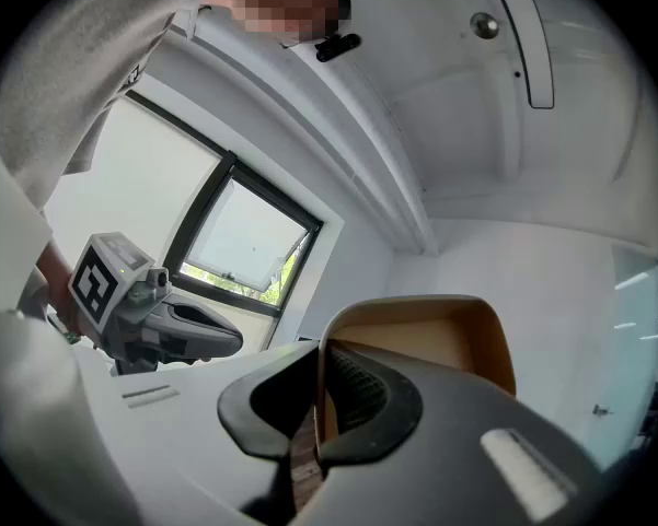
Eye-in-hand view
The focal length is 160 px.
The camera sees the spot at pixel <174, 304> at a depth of 0.5 feet.
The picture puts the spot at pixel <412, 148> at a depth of 5.7 feet.
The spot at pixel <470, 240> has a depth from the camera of 4.6 feet.
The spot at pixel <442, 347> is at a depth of 0.5 feet.
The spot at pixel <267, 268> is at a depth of 4.8 feet.
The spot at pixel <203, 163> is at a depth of 2.6 feet.
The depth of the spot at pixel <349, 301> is 5.0 feet.
